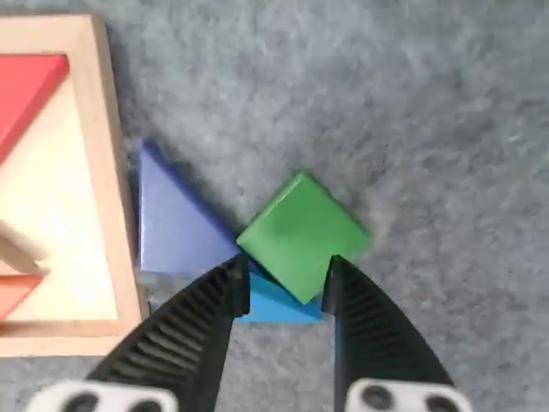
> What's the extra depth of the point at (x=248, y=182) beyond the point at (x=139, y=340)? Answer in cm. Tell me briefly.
About 5.3 centimetres further away.
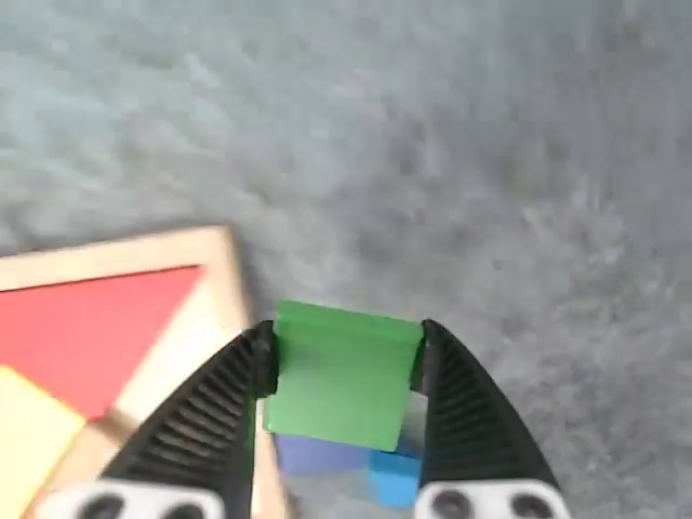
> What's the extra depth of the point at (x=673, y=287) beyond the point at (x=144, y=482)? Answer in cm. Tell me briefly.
About 8.6 centimetres further away.
